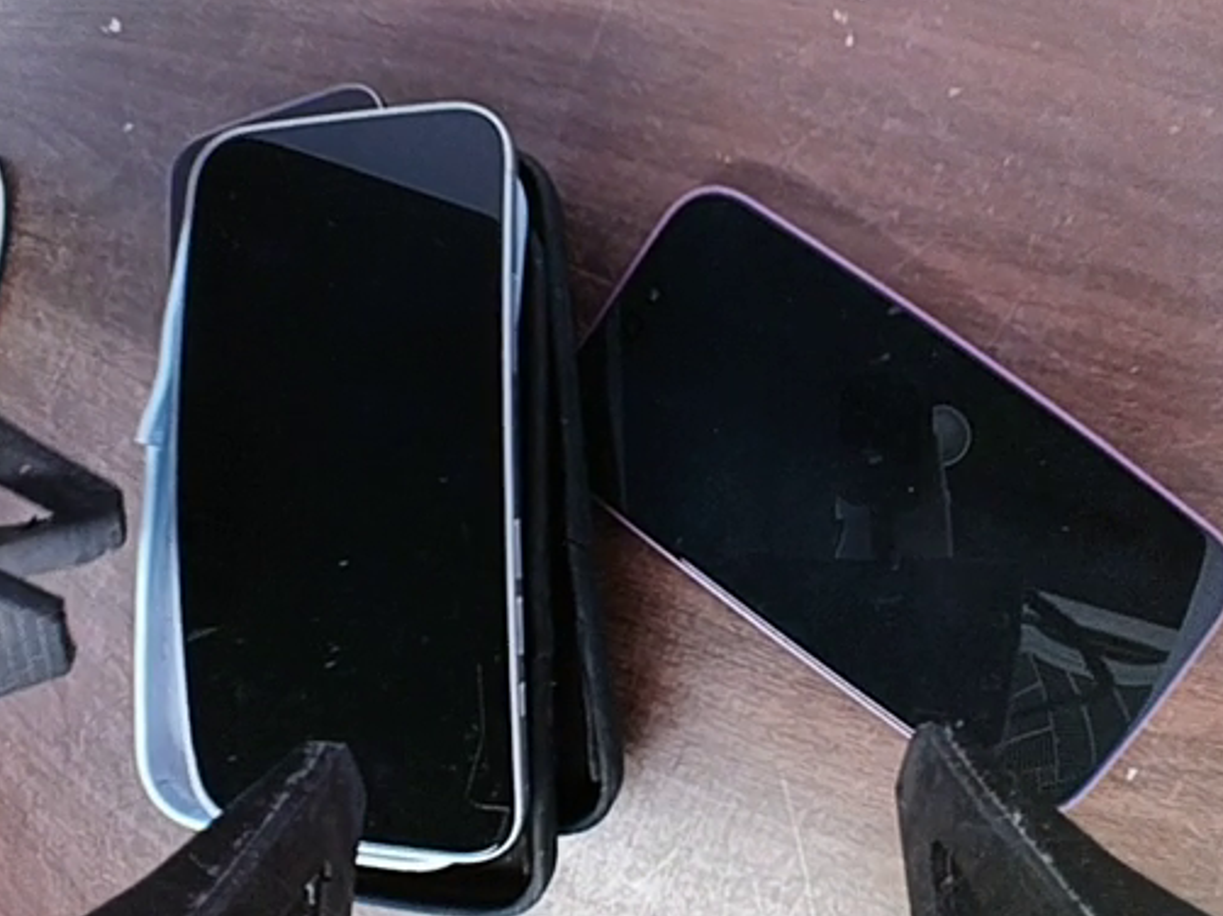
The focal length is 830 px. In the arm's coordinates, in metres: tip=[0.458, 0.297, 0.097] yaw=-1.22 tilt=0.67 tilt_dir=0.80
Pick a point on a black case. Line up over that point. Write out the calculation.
Black case: at (571, 727)
Going straight down, the gripper lands at: (752, 662)
Gap right in the image ~ -0.031 m
Gap up in the image ~ -0.009 m
Image right, in the arm's axes = (cos(yaw), sin(yaw)) = (cos(-1.22), sin(-1.22)) = (0.344, -0.939)
Image up, in the arm's axes = (-sin(yaw), cos(yaw)) = (0.939, 0.344)
Move = gap right * image right + gap up * image up = -0.031 * (0.344, -0.939) + (-0.009) * (0.939, 0.344) = (-0.019, 0.026) m
Target = tip + move = (0.458, 0.297) + (-0.019, 0.026) = (0.439, 0.323) m
Length of the move = sqrt((-0.019)**2 + 0.026**2) = 0.032 m
Lined up to begin with (within 0.02 m)? 0.032 >= 0.02, so no
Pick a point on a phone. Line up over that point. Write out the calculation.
Phone: at (929, 532)
Going straight down, the gripper lands at: (752, 662)
Gap right in the image ~ 0.038 m
Gap up in the image ~ 0.028 m
Image right, in the arm's axes = (cos(yaw), sin(yaw)) = (cos(-1.22), sin(-1.22)) = (0.344, -0.939)
Image up, in the arm's axes = (-sin(yaw), cos(yaw)) = (0.939, 0.344)
Move = gap right * image right + gap up * image up = 0.038 * (0.344, -0.939) + 0.028 * (0.939, 0.344) = (0.039, -0.026) m
Target = tip + move = (0.458, 0.297) + (0.039, -0.026) = (0.497, 0.271) m
Length of the move = sqrt(0.039**2 + (-0.026)**2) = 0.047 m
Lined up to begin with (within 0.02 m)? 0.047 >= 0.02, so no
